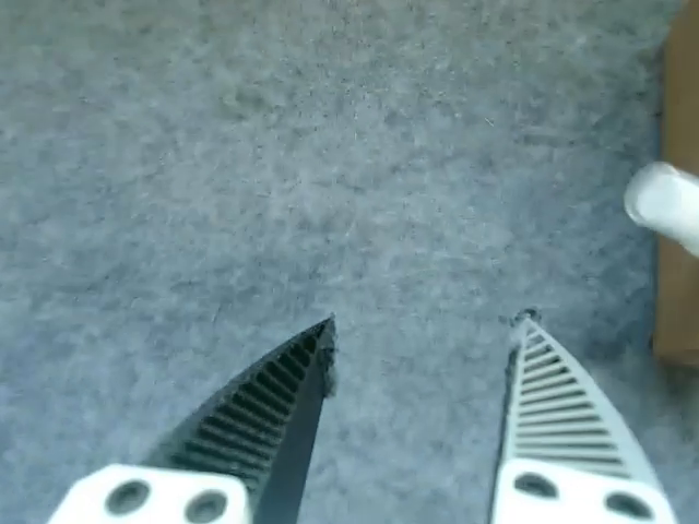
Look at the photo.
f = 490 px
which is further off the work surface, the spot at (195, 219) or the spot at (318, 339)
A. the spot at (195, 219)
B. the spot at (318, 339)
B

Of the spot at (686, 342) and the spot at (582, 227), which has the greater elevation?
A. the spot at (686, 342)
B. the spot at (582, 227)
A

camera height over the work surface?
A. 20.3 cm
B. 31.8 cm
A

